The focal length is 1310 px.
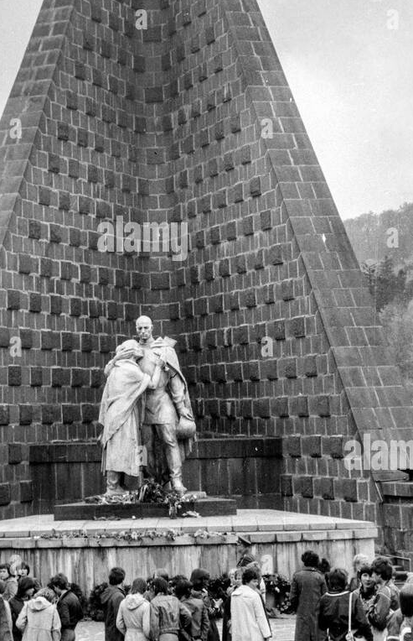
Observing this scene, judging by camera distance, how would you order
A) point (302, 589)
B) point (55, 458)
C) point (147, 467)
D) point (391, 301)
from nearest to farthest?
point (302, 589)
point (147, 467)
point (55, 458)
point (391, 301)

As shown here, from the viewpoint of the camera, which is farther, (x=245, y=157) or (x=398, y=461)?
(x=245, y=157)

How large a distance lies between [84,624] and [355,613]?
742 centimetres

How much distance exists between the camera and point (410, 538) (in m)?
18.4

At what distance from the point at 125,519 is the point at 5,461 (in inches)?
162

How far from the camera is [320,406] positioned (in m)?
21.0

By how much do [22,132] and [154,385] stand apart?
21.5 feet

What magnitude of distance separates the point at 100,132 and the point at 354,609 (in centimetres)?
1611

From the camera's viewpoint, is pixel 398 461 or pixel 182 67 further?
pixel 182 67

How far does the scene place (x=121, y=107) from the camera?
84.1 ft

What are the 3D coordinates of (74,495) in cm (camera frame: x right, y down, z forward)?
(-232, 306, 2290)

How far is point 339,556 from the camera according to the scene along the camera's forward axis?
1782 centimetres

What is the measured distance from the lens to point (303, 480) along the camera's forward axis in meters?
21.6

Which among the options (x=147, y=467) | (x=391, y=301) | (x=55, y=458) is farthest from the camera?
(x=391, y=301)

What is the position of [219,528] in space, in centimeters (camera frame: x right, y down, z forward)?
(16, 276, 1757)

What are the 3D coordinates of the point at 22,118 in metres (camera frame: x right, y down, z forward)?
(-3.28, -3.59, 23.06)

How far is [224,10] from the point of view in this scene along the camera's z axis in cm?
2421

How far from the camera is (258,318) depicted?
2291 centimetres

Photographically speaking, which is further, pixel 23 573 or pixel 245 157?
pixel 245 157

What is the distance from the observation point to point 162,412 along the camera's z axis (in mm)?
18841

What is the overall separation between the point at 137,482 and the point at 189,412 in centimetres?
144

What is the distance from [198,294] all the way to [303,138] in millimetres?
4153

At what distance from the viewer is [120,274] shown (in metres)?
25.7
